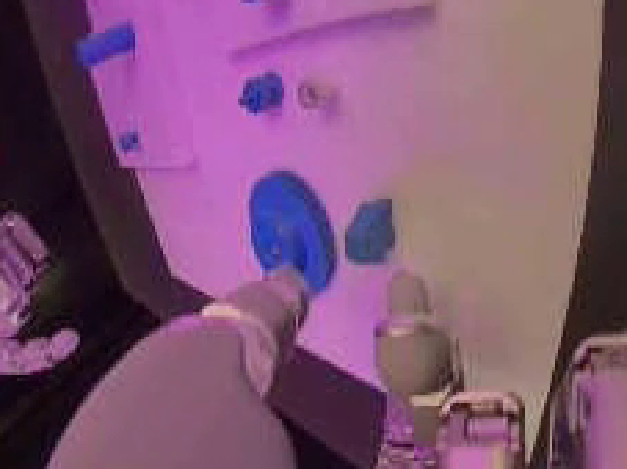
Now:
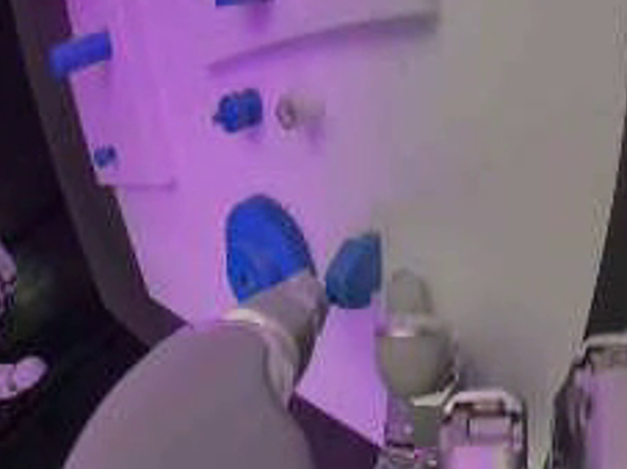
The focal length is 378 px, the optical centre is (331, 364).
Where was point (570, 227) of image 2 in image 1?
[557, 186]
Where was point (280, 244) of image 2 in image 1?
[302, 213]
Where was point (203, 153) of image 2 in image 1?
[226, 133]
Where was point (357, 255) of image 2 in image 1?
[372, 217]
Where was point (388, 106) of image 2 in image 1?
[396, 86]
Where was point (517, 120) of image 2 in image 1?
[508, 95]
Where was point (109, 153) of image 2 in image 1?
[132, 138]
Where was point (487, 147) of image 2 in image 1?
[483, 120]
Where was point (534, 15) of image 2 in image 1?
[519, 4]
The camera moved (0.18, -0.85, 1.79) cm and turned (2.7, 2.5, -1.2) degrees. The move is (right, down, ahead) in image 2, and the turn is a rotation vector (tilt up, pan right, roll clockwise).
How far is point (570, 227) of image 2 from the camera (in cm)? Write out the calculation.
In image 1: (557, 186)
Lens distortion: too large to triangulate
Depth by eye ≈ 9.3 cm
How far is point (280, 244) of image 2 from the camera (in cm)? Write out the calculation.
In image 1: (302, 213)
Lens distortion: too large to triangulate
Depth by eye ≈ 16.6 cm
